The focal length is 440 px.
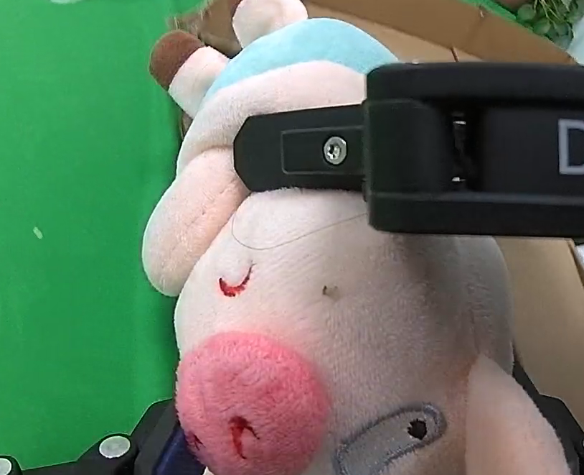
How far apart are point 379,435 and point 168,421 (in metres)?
0.046

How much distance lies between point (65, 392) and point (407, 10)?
1.998 feet

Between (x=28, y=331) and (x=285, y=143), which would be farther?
(x=28, y=331)

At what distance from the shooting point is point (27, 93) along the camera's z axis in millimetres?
281

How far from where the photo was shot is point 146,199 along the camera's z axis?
0.246m

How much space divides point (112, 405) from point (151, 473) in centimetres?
10.8

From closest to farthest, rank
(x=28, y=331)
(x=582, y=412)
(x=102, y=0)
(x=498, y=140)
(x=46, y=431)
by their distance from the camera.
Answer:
(x=498, y=140), (x=46, y=431), (x=28, y=331), (x=582, y=412), (x=102, y=0)

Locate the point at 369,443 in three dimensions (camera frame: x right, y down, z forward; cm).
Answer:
(1.5, 4.2, 8.1)

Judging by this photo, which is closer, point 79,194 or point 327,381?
point 327,381

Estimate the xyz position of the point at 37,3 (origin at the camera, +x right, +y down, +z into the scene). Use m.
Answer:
(-0.297, -0.255, 0.383)

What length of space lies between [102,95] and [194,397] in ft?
0.946

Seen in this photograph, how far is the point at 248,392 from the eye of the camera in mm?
75

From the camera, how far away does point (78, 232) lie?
0.719ft

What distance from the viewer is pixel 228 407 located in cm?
7.6

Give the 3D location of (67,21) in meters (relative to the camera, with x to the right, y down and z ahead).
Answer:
(-0.237, -0.215, 0.367)

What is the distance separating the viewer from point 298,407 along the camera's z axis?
0.076 meters

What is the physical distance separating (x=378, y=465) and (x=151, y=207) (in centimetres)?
20.0

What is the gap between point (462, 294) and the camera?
8.7 centimetres

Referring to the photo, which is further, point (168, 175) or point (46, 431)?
point (168, 175)

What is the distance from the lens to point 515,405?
74 mm

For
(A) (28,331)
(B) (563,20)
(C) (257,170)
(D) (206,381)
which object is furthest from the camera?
(B) (563,20)

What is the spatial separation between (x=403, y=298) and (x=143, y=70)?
1.072 ft

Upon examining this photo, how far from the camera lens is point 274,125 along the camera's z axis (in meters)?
0.094
